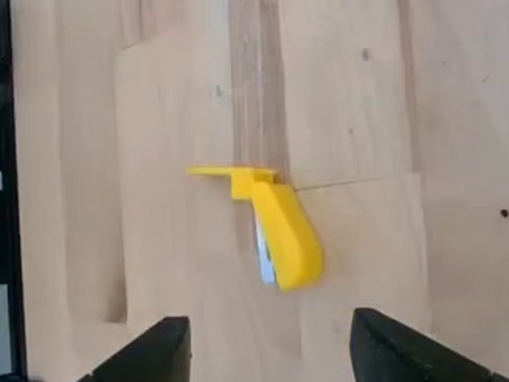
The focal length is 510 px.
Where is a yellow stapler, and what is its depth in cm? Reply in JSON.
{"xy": [289, 233], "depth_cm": 17.4}
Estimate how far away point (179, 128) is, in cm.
22.3
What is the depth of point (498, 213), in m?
0.147
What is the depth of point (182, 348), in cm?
8.9
